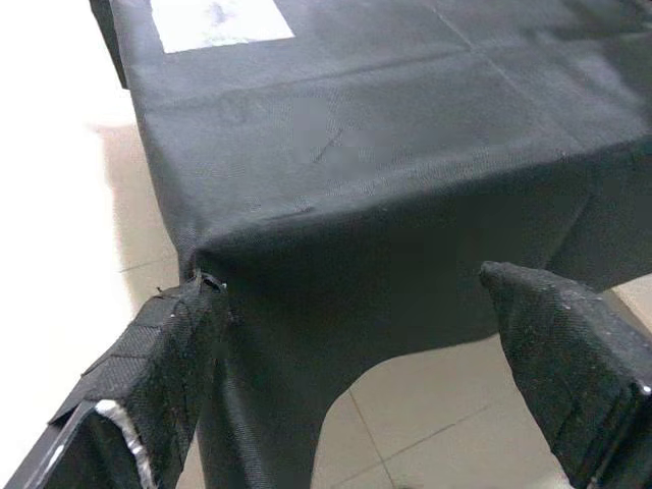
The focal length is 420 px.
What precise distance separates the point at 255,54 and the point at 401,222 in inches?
6.27

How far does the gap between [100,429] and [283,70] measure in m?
0.250

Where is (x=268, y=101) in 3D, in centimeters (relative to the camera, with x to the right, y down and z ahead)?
(-3.8, -8.6, 24.7)

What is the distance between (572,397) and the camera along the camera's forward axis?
71 mm

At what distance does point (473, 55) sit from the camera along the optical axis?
29.9cm

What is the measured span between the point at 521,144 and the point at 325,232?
5.37 inches

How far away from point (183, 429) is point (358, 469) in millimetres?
737

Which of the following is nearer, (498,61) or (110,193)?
(498,61)

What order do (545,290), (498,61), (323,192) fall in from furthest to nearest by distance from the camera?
(498,61)
(323,192)
(545,290)

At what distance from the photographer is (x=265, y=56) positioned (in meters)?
0.276

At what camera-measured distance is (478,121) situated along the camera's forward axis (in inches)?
10.00

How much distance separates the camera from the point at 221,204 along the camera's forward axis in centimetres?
19.0

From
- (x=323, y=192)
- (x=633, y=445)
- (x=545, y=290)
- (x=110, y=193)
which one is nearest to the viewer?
(x=633, y=445)

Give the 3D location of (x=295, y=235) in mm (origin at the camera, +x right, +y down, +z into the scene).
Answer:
(-16, -4, 188)

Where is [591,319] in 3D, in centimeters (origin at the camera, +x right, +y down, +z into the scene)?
(4.4, 1.3, 7.0)

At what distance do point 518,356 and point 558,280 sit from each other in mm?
19

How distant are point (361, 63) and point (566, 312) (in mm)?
246

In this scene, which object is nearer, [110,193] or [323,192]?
[323,192]

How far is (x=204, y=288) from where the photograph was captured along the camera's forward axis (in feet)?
0.306

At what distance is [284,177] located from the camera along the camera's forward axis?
20.8 centimetres

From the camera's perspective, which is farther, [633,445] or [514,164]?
[514,164]

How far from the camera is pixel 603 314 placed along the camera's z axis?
2.82 inches

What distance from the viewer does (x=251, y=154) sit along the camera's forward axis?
8.57 inches
